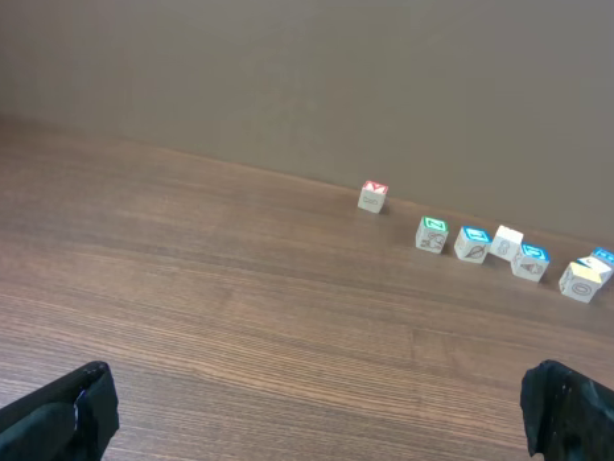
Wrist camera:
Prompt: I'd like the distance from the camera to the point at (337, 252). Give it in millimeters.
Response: 467 mm

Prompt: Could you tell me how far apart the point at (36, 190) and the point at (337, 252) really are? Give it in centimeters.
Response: 33.0 cm

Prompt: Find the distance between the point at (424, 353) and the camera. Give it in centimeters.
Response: 35.3 cm

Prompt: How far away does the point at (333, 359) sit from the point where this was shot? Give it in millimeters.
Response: 330 mm

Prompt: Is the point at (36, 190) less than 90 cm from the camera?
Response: yes

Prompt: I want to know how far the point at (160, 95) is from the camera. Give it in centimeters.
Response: 60.0 cm

